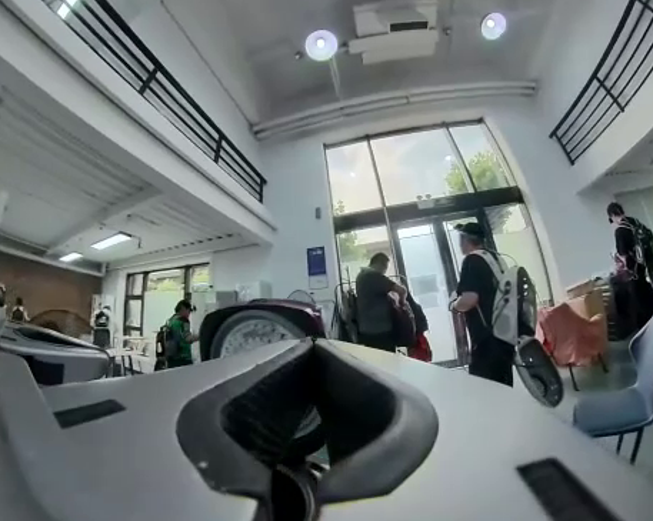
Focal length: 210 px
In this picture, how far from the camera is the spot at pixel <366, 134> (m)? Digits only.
4.00
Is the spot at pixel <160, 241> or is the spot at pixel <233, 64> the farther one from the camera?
spot at pixel <160, 241>
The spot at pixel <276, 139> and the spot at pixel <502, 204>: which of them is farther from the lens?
spot at pixel <276, 139>
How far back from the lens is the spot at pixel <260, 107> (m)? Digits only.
3.72
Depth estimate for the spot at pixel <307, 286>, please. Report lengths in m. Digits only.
3.35
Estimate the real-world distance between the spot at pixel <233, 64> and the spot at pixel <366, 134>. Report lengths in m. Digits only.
2.93
